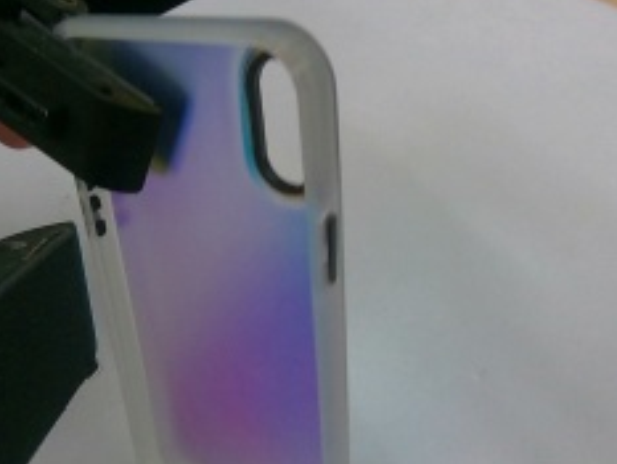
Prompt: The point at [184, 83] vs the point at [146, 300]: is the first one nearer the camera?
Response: Yep

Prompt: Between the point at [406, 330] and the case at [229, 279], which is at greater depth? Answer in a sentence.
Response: The point at [406, 330] is deeper.

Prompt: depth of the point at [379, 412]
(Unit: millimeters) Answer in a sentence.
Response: It's roughly 245 mm from the lens.

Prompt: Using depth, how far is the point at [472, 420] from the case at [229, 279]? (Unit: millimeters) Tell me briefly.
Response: Around 146 mm, point to point.

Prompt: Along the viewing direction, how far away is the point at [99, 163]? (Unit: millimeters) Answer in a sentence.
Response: It's roughly 128 mm from the lens.

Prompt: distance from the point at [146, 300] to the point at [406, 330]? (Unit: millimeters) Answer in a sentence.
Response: I get 143 mm.

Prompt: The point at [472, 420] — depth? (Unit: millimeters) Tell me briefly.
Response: 235 mm from the camera.

